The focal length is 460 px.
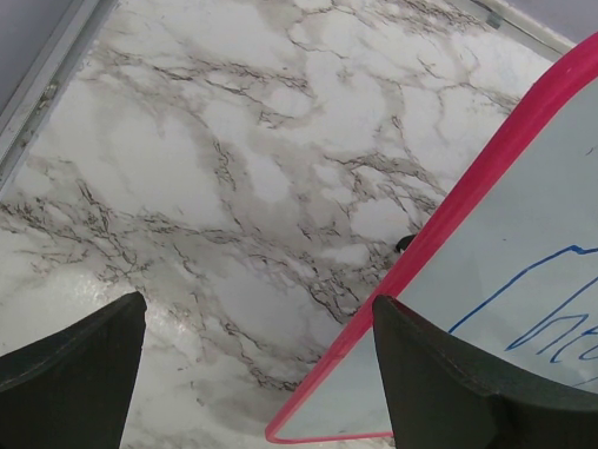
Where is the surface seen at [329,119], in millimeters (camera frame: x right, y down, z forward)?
(25, -88, 396)

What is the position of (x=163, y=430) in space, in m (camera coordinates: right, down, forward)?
(-0.091, 0.137, 0.296)

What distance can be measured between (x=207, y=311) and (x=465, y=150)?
276 mm

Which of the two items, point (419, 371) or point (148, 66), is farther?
point (148, 66)

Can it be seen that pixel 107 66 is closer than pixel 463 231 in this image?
No

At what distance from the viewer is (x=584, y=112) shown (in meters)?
0.098

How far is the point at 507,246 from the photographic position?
138mm

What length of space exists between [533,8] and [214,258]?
1.431 ft

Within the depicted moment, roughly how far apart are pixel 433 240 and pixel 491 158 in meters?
0.031

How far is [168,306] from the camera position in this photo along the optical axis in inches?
12.51

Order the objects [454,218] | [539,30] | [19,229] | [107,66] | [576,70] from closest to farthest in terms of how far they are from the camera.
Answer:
[576,70]
[454,218]
[19,229]
[107,66]
[539,30]

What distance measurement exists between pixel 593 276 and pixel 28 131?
357 mm

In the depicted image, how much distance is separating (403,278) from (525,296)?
5.4cm

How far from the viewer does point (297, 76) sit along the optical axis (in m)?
0.397

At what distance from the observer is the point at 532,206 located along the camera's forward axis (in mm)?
123

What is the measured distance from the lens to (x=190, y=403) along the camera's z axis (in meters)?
0.306

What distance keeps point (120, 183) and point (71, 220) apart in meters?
0.043

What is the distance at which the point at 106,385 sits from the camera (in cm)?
11.1

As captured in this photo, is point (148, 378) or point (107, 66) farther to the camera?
point (107, 66)

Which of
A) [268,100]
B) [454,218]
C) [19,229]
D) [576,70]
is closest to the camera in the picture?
[576,70]

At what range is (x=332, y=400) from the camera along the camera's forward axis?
23.6cm

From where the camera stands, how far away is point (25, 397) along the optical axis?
2.97 inches

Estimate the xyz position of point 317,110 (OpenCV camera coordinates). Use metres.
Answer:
(0.015, -0.096, 0.395)
